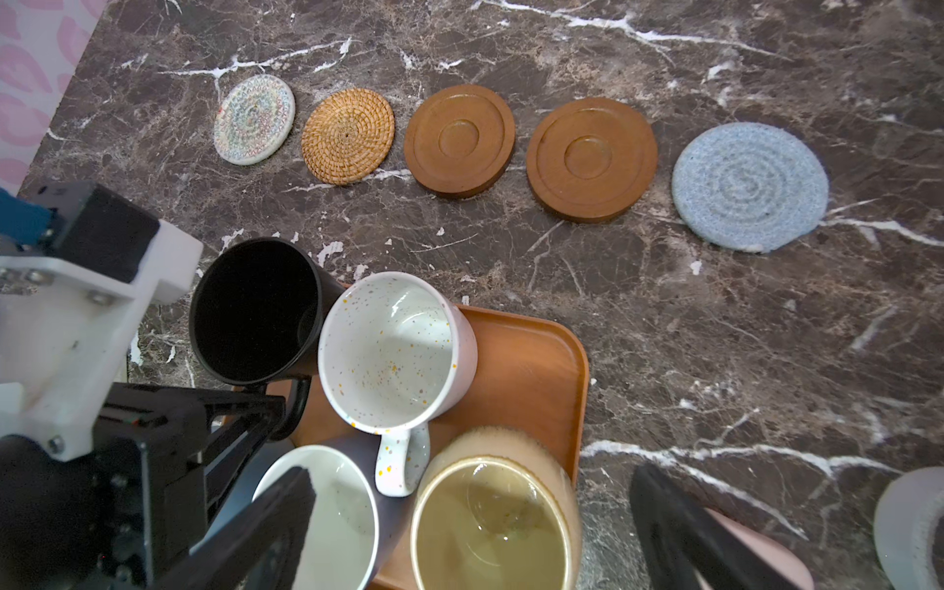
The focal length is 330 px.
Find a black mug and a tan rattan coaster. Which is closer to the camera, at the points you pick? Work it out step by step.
Black mug: pixel (267, 296), depth ≈ 26.7 cm
Tan rattan coaster: pixel (349, 128), depth ≈ 35.2 cm
Compare the depths: 26.7 < 35.2
Answer: black mug
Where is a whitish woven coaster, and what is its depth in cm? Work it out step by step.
Pixel: (257, 111)
Opposite edges: (231, 162), (277, 78)
Apparent span = √((277 − 231)² + (162 − 78)²) = 96 px
Physical span ≈ 10.6 cm
Depth = focal length × physical span ÷ apparent span = 330 × 10.6 ÷ 96 = 36.4 cm
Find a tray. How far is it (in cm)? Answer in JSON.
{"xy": [532, 375], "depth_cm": 26.8}
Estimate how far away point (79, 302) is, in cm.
12.0
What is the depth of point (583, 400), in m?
0.245
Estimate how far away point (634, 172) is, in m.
0.280
